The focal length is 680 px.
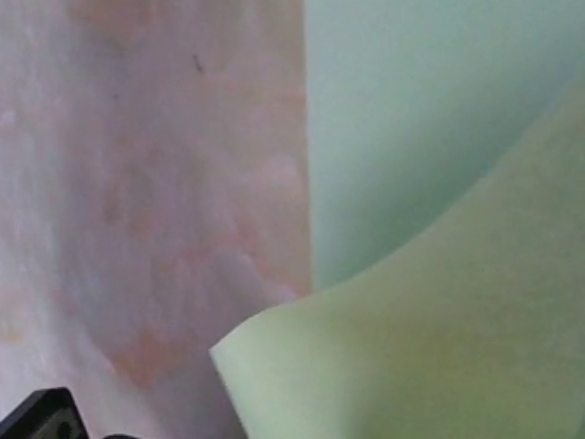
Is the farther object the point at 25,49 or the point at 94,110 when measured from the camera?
the point at 25,49

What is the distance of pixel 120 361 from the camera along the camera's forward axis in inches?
9.71

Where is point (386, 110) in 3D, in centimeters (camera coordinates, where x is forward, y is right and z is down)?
(10.9, 1.5, -1.8)

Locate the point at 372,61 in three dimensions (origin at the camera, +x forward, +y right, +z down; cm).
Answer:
(10.9, 1.3, -2.6)

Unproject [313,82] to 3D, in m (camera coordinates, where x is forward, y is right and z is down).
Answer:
(0.123, 0.004, -0.025)

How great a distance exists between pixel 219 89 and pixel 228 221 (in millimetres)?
30

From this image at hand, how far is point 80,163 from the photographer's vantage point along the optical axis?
240 mm

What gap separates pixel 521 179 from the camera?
8.3cm

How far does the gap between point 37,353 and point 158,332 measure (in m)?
0.178

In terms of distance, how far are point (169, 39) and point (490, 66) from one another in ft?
0.320

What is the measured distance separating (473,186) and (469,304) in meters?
0.017

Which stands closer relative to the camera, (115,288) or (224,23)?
(224,23)

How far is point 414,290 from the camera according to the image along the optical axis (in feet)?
0.305

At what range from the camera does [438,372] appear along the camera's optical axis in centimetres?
9.5

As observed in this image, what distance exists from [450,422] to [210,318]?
3.58 inches

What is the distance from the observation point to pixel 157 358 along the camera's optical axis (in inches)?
8.50

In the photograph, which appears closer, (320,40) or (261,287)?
(320,40)

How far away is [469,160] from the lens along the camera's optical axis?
96 millimetres

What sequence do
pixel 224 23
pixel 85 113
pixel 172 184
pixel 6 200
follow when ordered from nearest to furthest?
pixel 224 23 → pixel 172 184 → pixel 85 113 → pixel 6 200

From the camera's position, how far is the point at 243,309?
6.38 inches

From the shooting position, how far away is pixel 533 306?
0.086m

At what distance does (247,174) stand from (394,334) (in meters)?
0.064

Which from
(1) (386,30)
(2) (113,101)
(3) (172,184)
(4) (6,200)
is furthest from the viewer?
(4) (6,200)
